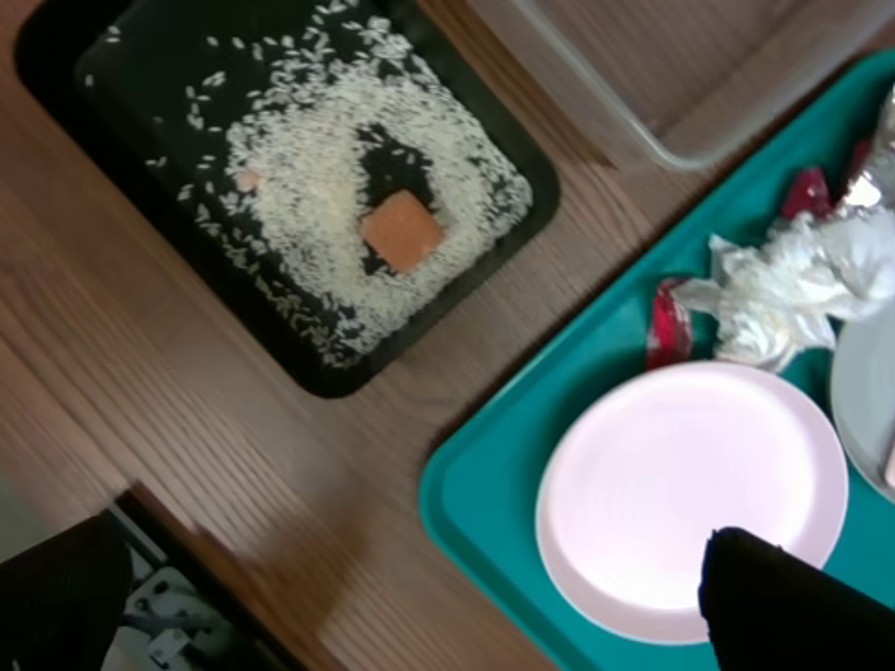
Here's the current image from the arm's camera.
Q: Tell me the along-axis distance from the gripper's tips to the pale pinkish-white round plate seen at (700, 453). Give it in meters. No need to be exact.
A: About 0.24m.
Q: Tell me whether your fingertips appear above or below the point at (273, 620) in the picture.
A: Above.
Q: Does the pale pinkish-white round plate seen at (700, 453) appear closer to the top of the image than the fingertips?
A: Yes.
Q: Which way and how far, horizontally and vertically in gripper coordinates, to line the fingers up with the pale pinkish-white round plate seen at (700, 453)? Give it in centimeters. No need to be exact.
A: Right by 18cm; down by 16cm.
